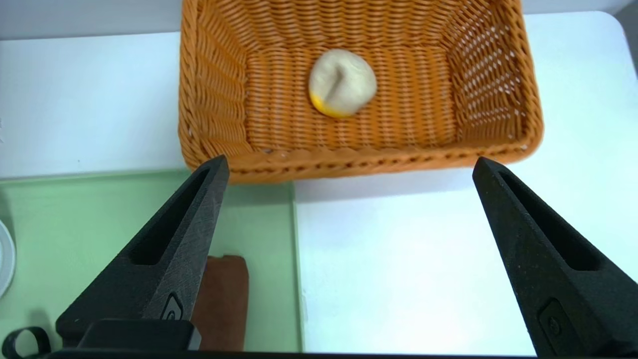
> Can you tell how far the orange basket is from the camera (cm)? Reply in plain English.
From the look of it, the orange basket is 28.8 centimetres from the camera.
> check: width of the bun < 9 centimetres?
Yes
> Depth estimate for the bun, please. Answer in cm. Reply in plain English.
The distance between the lens and the bun is 30.7 centimetres.
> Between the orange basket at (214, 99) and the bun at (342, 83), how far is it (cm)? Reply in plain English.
Between the bun and the orange basket, the distance is 11.9 centimetres.
